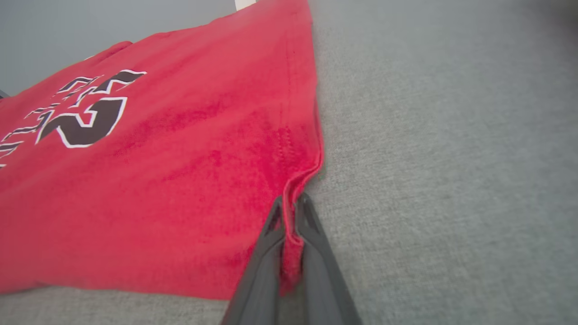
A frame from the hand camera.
From where the picture was taken, the spot at (142, 131) is about 12.8 cm away.
The range from the camera to the spot at (72, 167) is 12.5 cm.
The spot at (230, 52) appears at a camera distance of 14.9 cm.
As the crow flies, the spot at (339, 18) to the spot at (142, 131) is 14.4 cm.
The spot at (142, 56) is at a depth of 17.6 cm.
